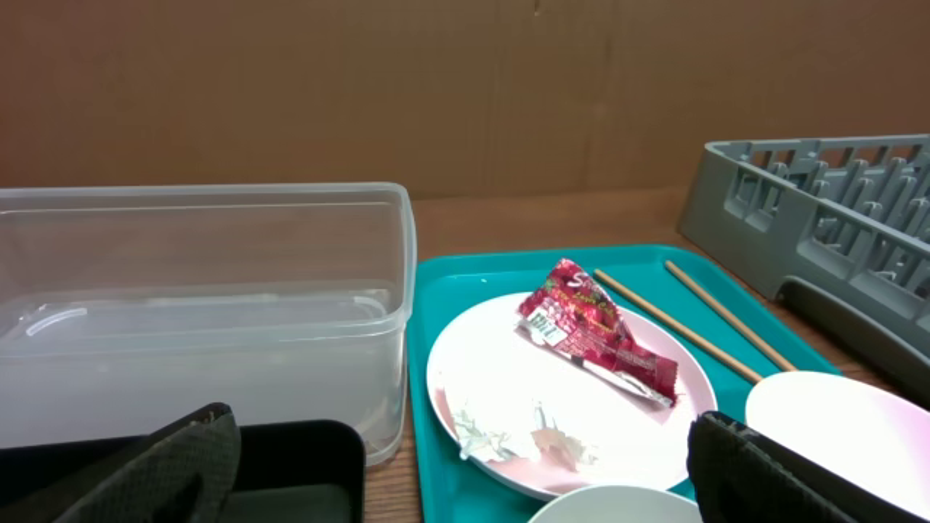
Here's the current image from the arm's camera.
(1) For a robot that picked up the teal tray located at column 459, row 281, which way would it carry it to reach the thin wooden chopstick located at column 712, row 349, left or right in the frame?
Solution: Right
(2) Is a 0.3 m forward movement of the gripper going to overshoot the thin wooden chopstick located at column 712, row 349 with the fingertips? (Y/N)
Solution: Y
